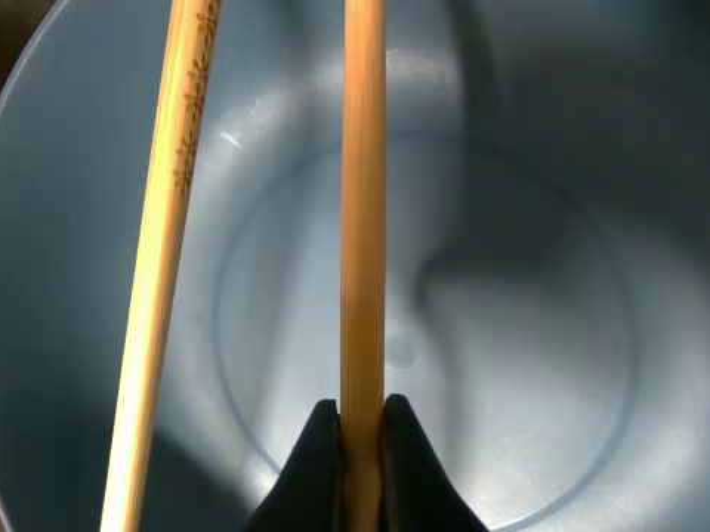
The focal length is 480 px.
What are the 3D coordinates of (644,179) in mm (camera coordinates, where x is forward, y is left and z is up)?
(112, -67, 20)

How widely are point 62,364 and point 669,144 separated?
0.165m

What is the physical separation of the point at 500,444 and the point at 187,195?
10.3 cm

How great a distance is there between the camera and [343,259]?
0.082 meters

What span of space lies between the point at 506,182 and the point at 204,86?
0.076 meters

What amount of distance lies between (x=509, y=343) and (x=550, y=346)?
0.034ft

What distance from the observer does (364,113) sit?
82 mm

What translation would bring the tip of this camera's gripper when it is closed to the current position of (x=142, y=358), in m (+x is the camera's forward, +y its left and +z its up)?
(-0.002, 0.039, 0.016)

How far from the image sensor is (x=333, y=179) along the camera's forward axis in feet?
0.441

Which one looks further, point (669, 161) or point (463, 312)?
point (463, 312)

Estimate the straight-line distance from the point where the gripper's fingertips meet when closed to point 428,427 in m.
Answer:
0.048

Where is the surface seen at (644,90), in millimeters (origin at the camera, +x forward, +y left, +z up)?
(108, -65, 40)

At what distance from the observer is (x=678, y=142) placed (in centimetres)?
10.8

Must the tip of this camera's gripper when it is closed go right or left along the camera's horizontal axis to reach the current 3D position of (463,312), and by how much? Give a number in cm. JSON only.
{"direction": "right", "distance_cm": 3.1}

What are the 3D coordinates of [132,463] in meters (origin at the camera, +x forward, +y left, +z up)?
(0.097, 0.046, -0.041)

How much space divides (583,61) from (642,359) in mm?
73

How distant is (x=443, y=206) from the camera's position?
5.00 inches

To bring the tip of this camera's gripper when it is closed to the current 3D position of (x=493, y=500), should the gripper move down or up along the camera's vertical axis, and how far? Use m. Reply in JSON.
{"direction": "down", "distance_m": 0.030}

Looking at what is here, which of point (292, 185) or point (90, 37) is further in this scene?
point (292, 185)

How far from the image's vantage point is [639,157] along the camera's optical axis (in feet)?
0.366

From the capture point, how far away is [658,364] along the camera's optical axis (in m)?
0.116

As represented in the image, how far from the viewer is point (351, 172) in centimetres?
8.2

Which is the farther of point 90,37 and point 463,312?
point 463,312

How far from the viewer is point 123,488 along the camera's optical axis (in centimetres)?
9.8
